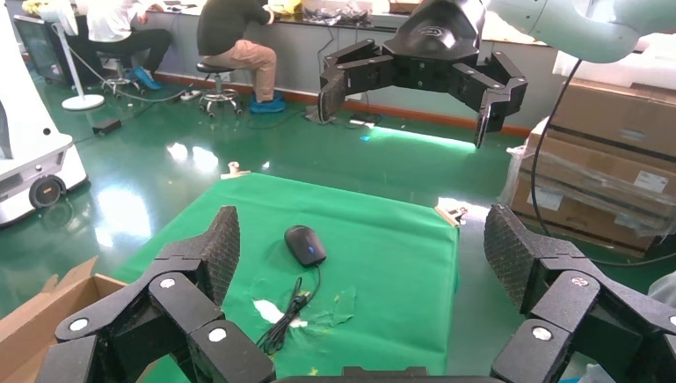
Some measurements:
Depth comparison of point (326, 283) and point (358, 157): the farther is point (358, 157).
Between point (298, 5) and point (302, 166), the more distant from the lens is point (298, 5).
Point (577, 216) has a depth from the camera of 6 feet.
